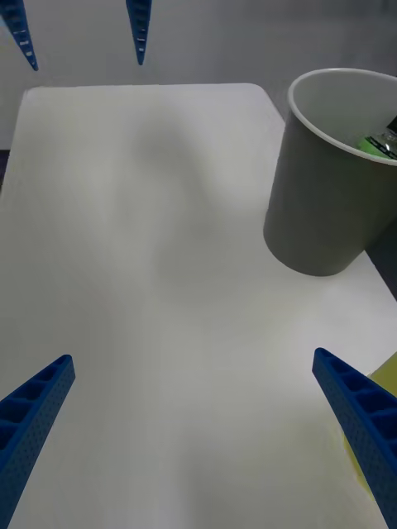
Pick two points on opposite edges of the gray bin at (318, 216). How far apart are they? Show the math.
Real size: about 28.9 cm
Edges: (320, 276), (357, 69)
Size in the image = sqrt((357 - 320)^2 + (276 - 69)^2) = 210 px
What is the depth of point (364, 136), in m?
0.48
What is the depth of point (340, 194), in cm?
36.5
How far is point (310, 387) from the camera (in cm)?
40.6
